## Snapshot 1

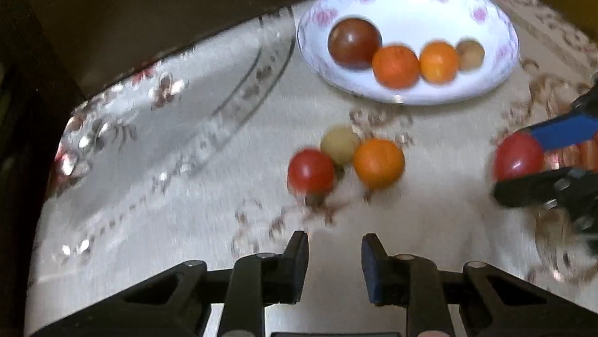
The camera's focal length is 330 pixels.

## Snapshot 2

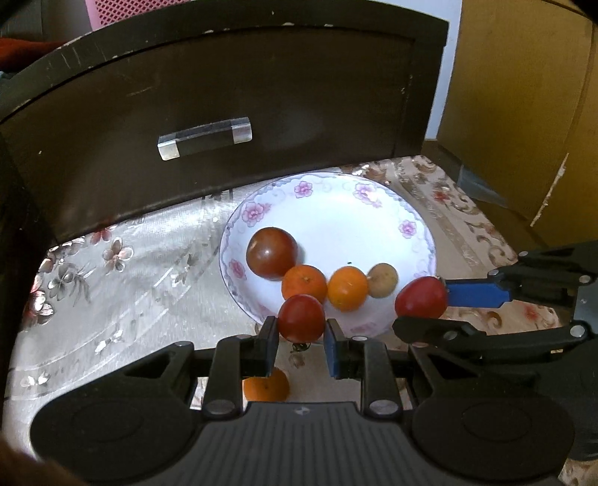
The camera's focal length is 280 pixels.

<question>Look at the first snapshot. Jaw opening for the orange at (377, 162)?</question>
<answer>I'd estimate 0.030 meters.</answer>
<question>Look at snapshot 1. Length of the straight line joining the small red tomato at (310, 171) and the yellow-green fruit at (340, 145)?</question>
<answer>I'd say 0.029 meters.</answer>
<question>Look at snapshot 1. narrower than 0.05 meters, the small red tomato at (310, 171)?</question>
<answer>Yes</answer>
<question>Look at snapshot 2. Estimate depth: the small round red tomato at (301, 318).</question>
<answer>Roughly 0.137 meters.</answer>
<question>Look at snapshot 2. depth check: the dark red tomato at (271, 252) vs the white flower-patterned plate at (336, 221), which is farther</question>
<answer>The farther one is the white flower-patterned plate.</answer>
